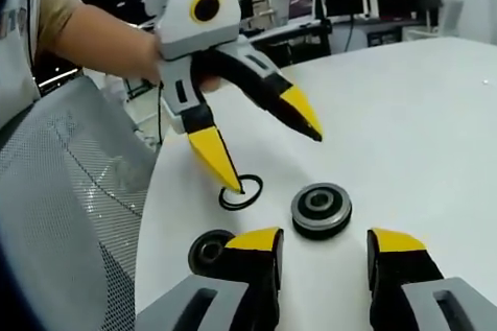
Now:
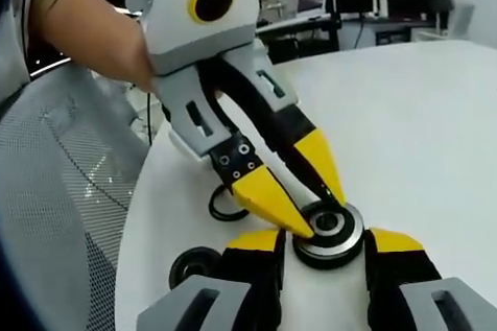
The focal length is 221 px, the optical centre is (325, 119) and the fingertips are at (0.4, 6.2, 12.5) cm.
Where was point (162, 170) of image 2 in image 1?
[173, 169]
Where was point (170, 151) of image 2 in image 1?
[180, 152]
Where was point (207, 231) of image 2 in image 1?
[218, 220]
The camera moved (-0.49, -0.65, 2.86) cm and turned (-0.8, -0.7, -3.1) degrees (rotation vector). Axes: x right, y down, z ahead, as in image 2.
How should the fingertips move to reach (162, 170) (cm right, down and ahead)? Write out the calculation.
Match in image 1: (173, 169)
Lens distortion: too large to triangulate
Depth: about 19.7 cm
Right of the camera: about -18.6 cm
Down from the camera: about 5.8 cm
From the fingertips = (right, down, depth) - fingertips = (-18.6, 5.8, 19.7) - (0.4, 6.2, 12.5) = (-19.0, -0.4, 7.2) cm
Would the fingertips close on that exact spot? no
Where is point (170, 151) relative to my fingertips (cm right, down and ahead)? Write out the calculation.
Match in image 1: (180, 152)
Lens distortion: too large to triangulate
Depth: about 23.2 cm
Right of the camera: about -19.9 cm
Down from the camera: about 4.1 cm
From the fingertips = (right, down, depth) - fingertips = (-19.9, 4.1, 23.2) - (0.4, 6.2, 12.5) = (-20.3, -2.1, 10.7) cm
Would the fingertips close on that exact spot? no
